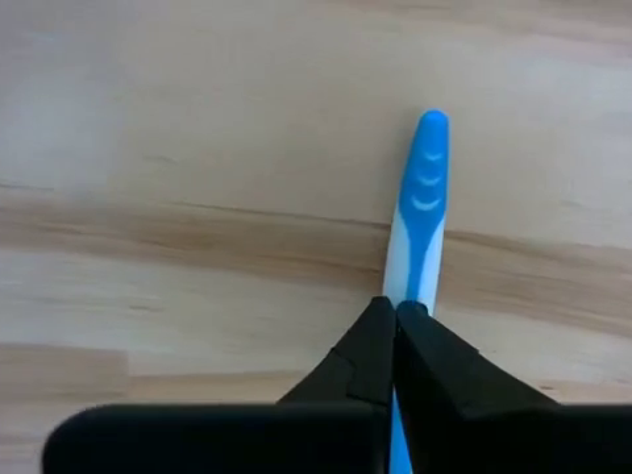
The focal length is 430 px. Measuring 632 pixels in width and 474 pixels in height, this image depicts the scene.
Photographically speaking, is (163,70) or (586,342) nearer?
(163,70)

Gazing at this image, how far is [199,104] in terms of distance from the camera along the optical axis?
0.316 ft

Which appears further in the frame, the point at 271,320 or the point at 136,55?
the point at 271,320

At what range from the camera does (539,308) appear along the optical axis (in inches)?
4.37

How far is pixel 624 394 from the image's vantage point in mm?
120

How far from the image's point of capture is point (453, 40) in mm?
89

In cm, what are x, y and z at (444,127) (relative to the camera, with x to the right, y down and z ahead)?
(2.9, -2.4, 9.3)

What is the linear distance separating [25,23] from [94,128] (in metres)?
0.023

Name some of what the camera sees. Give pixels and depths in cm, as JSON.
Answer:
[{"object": "blue-and-white toothbrush", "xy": [418, 210], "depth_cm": 9.8}]

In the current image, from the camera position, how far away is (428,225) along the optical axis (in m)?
0.100

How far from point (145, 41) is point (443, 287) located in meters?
0.090

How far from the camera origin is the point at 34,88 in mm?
97

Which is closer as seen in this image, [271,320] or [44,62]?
[44,62]

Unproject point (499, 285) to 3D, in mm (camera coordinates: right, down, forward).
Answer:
(49, 13, 109)

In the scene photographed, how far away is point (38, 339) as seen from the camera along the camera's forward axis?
0.395ft

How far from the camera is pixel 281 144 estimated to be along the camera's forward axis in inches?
3.88

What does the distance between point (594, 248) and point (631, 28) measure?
51mm

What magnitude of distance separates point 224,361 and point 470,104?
0.303ft
